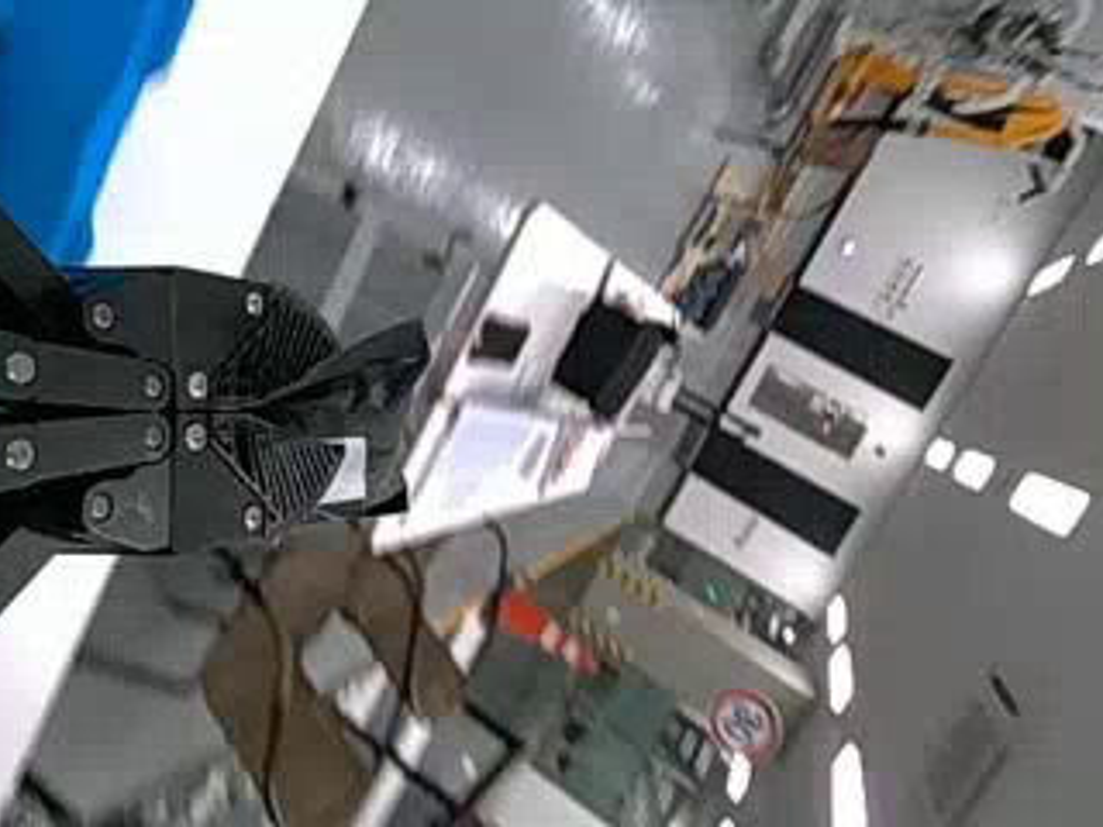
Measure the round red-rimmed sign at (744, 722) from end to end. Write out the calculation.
Real size ~ 41.5 cm
Endpoints: (716, 710), (779, 737)
Size in pixels = sqrt((779 - 716)**2 + (737 - 710)**2) = 69 px
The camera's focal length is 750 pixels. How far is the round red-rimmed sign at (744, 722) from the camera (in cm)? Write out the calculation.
Depth = focal length * real size / size in pixels = 750 * 41.5 / 69 = 451.1 cm
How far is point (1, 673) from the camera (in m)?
0.57
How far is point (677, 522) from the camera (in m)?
9.29
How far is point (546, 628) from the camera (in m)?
4.71
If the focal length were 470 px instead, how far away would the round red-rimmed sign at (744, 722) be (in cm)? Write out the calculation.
Depth = focal length * real size / size in pixels = 470 * 41.5 / 69 = 282.7 cm
